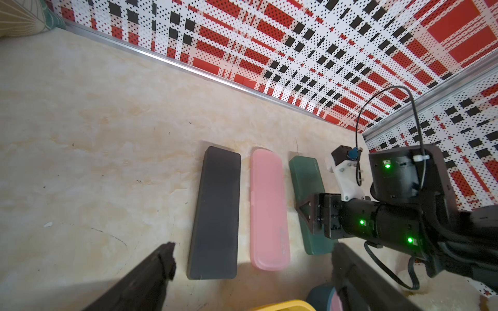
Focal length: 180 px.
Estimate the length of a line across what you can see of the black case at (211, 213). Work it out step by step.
True size: about 6.9 cm
Endpoints: (196, 212), (238, 217)
Size in pixels = sqrt((238 - 196)^2 + (217 - 212)^2) = 42 px
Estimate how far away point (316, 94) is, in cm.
57.3
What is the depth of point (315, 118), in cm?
57.7
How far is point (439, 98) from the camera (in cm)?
54.5
